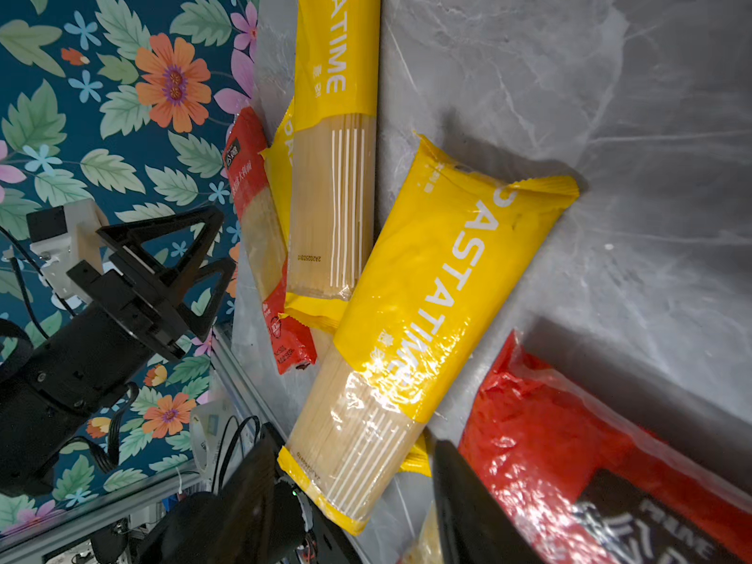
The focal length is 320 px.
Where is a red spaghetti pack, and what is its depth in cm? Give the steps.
Pixel: (260, 229)
Endpoints: (236, 118), (295, 367)
Size in the image = sqrt((295 - 236)**2 + (367 - 118)**2) = 256 px
True size ~ 28.4 cm
Distance = focal length * true size / size in the image = 320 * 28.4 / 256 = 35.5 cm
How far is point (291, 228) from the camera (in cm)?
27.6
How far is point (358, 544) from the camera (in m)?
0.30
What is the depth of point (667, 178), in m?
0.13
